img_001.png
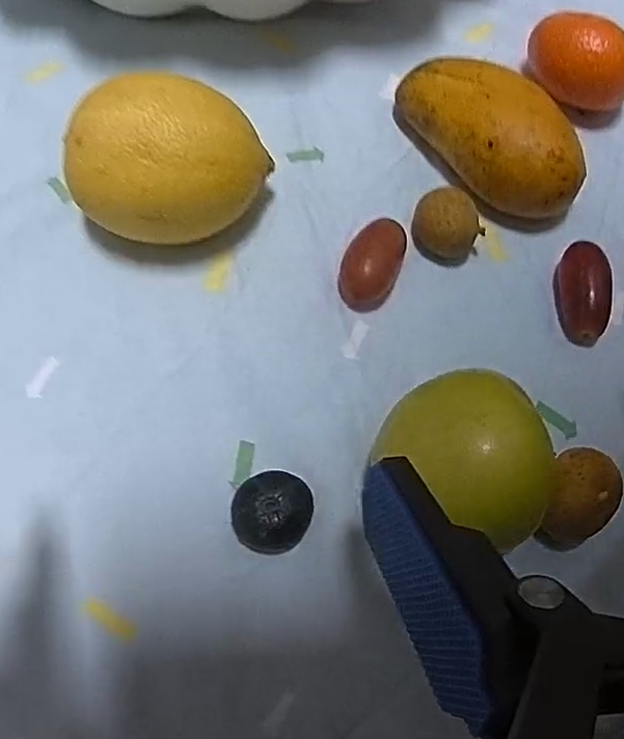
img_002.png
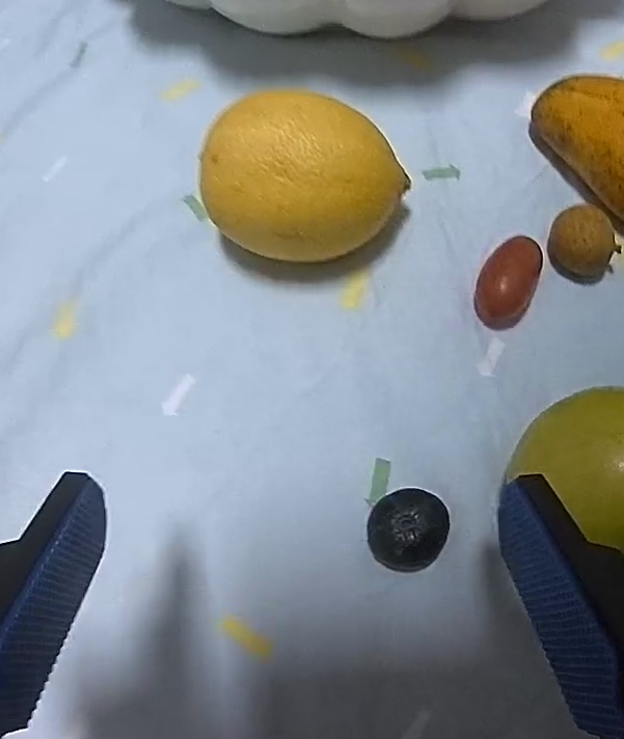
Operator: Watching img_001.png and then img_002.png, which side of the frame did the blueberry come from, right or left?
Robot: left
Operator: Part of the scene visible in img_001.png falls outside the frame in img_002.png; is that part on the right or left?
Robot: right
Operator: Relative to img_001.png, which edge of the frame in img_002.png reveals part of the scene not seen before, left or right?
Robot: left
